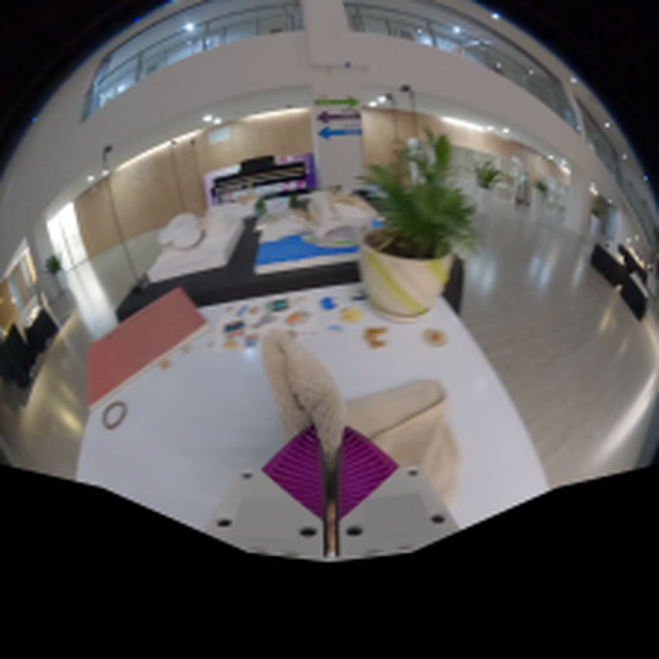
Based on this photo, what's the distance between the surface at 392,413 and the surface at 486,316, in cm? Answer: 188.5 cm
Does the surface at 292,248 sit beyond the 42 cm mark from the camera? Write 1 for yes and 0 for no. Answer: 1
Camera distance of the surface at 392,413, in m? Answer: 0.331 m
